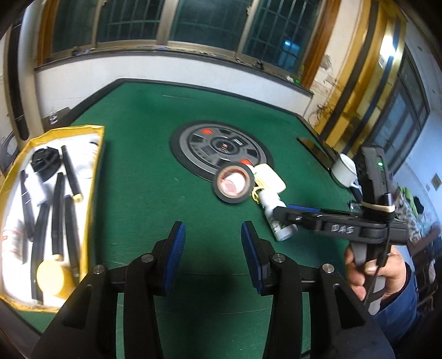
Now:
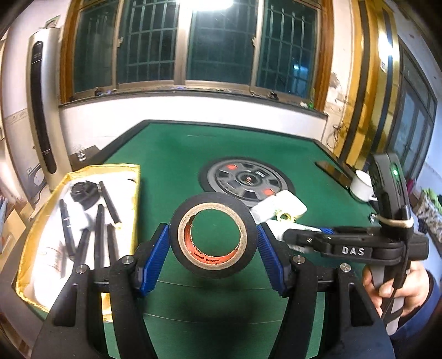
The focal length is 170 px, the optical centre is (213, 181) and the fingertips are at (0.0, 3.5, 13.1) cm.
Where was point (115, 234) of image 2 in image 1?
[75, 208]
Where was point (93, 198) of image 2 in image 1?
[54, 166]
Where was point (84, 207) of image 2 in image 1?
[44, 177]
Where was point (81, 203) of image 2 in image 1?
[40, 173]
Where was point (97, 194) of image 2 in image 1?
[58, 161]
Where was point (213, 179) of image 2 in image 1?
[185, 144]
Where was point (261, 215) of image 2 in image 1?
[236, 187]
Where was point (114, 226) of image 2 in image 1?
[73, 199]
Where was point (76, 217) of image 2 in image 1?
[33, 190]
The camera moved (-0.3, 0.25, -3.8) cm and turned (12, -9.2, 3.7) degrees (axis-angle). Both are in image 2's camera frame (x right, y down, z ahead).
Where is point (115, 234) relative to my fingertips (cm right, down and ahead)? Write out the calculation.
Match in image 1: (75, 208)
Lens distortion: too large to triangulate
Depth ≈ 22.6 cm
Right of the camera ≈ -15.2 cm
Down from the camera ≈ 8.4 cm
Offset = (right, down, depth) − fingertips = (-15.2, 8.4, 22.6) − (0.0, 3.5, 13.1) = (-15.2, 4.9, 9.5) cm
Between the fingers? no
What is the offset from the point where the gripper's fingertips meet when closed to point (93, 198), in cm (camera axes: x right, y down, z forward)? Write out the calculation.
Match in image 1: (54, 166)
Lens distortion: too large to triangulate
Depth ≈ 26.4 cm
Right of the camera ≈ -22.6 cm
Down from the camera ≈ 3.2 cm
Offset = (right, down, depth) − fingertips = (-22.6, 3.2, 26.4) − (0.0, 3.5, 13.1) = (-22.6, -0.3, 13.3) cm
Between the fingers? no
